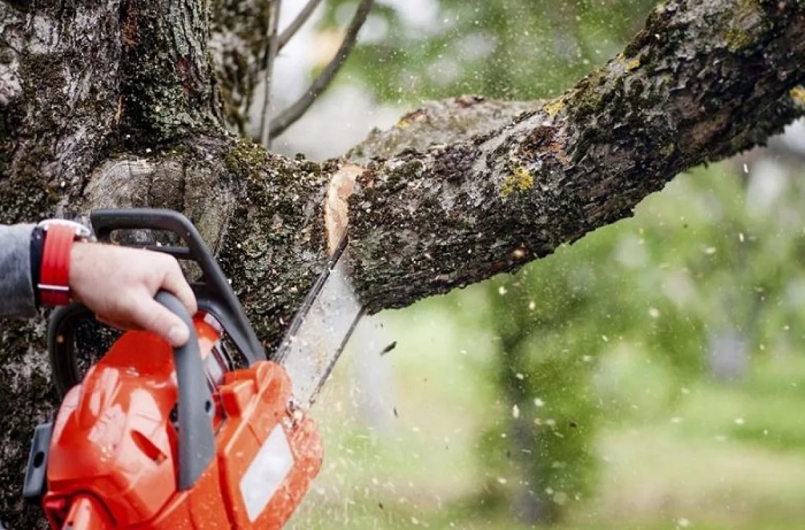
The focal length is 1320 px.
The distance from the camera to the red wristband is 95 cm.
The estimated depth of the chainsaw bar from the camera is 131 cm.
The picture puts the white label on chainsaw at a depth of 105 cm.
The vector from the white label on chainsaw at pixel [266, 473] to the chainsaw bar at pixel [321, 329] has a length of 28 cm.
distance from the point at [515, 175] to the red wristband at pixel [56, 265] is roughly 45 cm
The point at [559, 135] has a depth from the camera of 119 cm.
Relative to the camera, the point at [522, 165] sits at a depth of 121 cm.
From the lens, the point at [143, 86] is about 128 cm away.
